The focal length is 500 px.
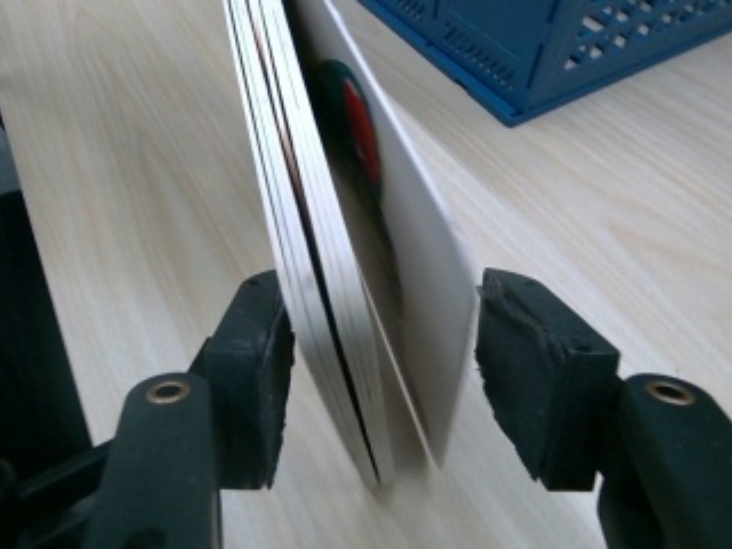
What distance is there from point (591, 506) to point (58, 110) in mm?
335

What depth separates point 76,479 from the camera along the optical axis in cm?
6.0

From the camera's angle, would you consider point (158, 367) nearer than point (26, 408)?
Yes

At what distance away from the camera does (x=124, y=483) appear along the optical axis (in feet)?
0.162

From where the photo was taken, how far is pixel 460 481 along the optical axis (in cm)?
17.5

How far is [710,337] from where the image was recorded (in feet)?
0.684

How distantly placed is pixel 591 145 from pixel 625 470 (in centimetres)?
24.4

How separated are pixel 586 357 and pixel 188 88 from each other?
0.975ft

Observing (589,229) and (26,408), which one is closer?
(589,229)

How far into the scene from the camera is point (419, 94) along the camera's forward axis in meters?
0.296

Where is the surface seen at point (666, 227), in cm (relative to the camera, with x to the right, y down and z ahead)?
(14.2, -2.2, 24.2)

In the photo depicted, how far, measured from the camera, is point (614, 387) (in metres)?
0.071

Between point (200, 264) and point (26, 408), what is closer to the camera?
point (200, 264)

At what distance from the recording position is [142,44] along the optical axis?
32.6 centimetres

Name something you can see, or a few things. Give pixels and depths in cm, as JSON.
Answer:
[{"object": "book", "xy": [316, 172], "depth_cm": 8.2}]

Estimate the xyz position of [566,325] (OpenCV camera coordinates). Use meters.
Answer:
(0.030, 0.008, 0.076)

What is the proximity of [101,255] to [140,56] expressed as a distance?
0.164 meters

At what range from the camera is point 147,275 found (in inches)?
8.71
